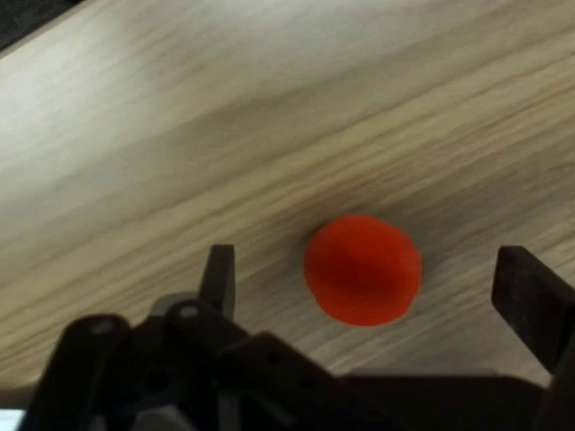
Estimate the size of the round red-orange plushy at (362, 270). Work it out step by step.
Real size ~ 4.3 cm
Endpoints: (304, 270), (420, 270)
Size in the image = 420 - 304 = 116 px
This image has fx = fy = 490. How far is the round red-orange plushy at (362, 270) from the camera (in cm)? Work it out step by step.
Depth = focal length * real size / size in the image = 490 * 4.3 / 116 = 18.2 cm
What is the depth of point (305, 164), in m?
0.205
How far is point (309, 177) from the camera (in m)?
0.206
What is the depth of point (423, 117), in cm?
20.1
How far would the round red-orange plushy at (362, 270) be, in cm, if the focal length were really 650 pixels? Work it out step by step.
Depth = focal length * real size / size in the image = 650 * 4.3 / 116 = 24.1 cm
